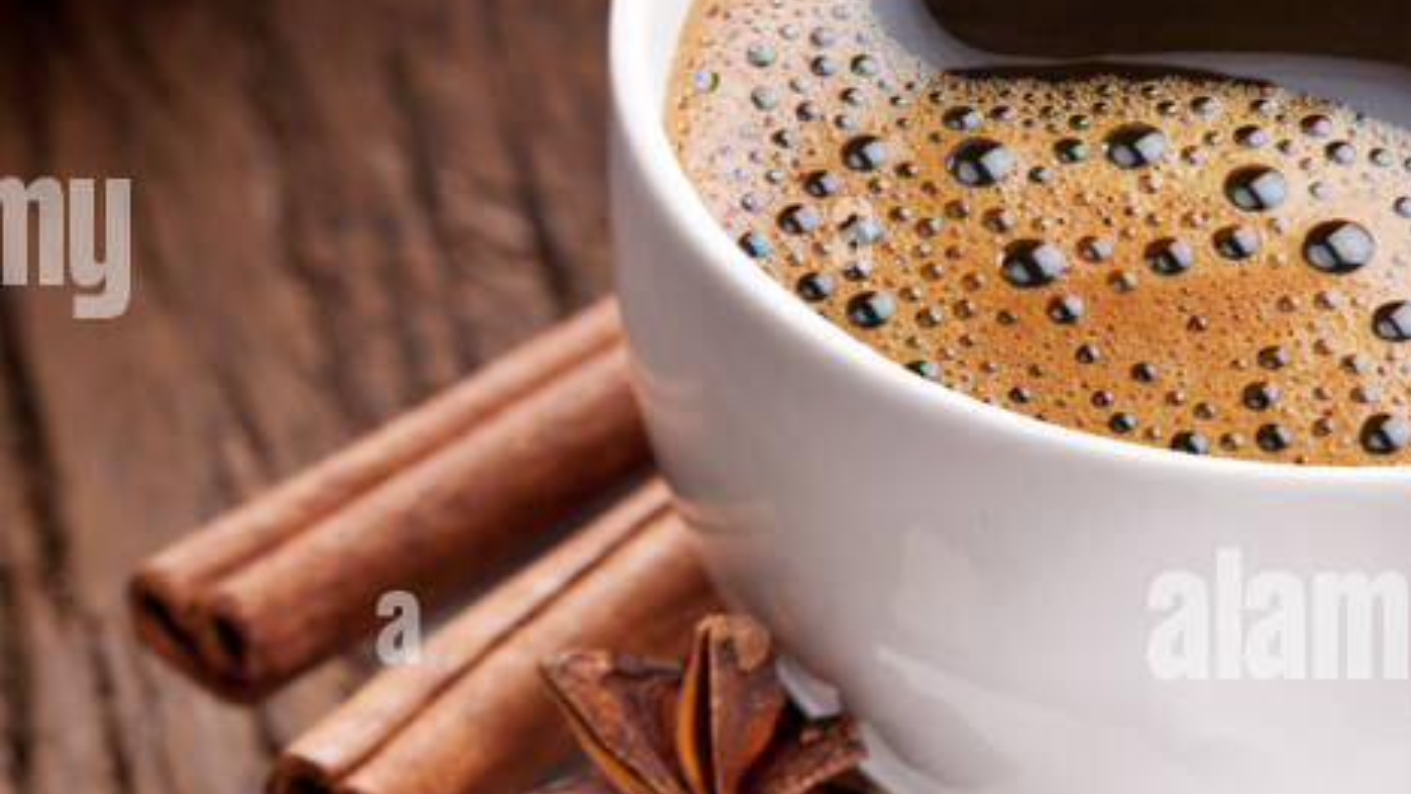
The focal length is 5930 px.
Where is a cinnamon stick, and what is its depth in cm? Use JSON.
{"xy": [398, 513], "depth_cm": 44.7}
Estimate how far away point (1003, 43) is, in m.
0.41
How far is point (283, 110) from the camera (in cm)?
51.0
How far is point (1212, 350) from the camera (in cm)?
40.0
